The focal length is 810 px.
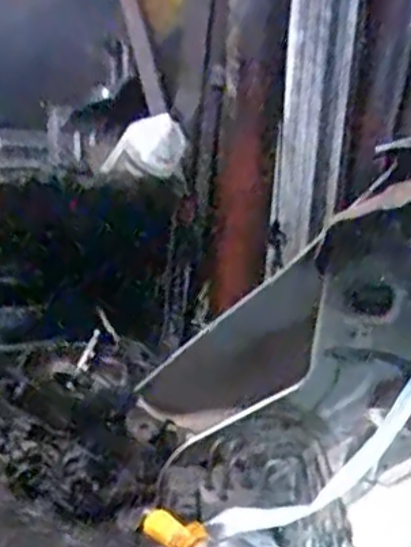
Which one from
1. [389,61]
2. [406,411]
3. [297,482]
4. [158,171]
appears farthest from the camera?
[158,171]

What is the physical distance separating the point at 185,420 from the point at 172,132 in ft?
3.95

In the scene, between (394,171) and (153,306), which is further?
(153,306)

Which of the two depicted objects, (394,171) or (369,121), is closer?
(394,171)

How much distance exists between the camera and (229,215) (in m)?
2.08

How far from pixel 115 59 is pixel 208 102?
0.35 metres

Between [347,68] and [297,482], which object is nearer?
[297,482]

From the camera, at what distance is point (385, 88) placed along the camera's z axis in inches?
72.61

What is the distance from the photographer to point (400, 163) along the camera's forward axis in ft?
3.33

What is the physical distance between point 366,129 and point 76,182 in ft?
2.54

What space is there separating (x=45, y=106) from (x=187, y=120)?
0.46 meters

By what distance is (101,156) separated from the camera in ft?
7.36

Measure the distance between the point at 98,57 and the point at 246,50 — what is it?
0.61 metres

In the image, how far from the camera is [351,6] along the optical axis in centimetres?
185.0

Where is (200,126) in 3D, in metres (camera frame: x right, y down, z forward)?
(-0.011, -0.346, 2.087)

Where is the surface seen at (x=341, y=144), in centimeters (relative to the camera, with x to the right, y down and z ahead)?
(31.0, -28.4, 192.2)

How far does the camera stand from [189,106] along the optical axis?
2110mm

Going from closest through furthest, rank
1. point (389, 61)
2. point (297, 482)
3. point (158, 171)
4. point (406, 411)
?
point (406, 411) → point (297, 482) → point (389, 61) → point (158, 171)

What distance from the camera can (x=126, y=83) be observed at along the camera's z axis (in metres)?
2.26

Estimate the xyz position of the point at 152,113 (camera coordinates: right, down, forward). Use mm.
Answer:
(-131, -391, 2171)

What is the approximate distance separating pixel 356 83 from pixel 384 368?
1083 mm

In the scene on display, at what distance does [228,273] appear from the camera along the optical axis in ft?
6.89

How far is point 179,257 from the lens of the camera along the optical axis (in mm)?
2127
